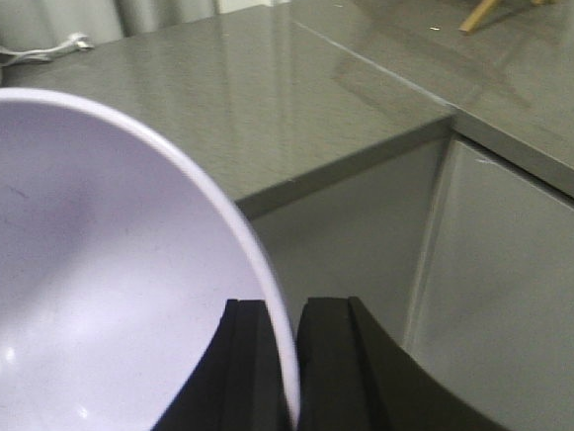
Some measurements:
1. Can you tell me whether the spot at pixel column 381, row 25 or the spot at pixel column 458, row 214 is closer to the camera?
The spot at pixel column 458, row 214
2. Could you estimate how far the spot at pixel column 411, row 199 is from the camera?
~83.1 cm
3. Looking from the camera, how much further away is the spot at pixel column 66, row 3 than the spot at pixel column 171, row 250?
~83.1 cm
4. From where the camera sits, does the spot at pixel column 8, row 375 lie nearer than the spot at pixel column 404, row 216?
Yes
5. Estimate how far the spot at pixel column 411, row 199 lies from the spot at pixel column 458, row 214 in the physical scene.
~8.7 cm
